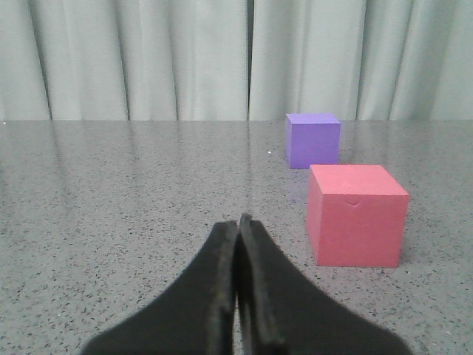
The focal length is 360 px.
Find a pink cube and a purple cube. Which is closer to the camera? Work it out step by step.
Pink cube: at (355, 214), depth ~ 26.1 cm
Purple cube: at (312, 140), depth ~ 45.5 cm
Comparison: 26.1 < 45.5
Closer to the camera: pink cube
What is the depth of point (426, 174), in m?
0.444
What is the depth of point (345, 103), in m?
0.715
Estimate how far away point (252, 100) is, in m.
0.715
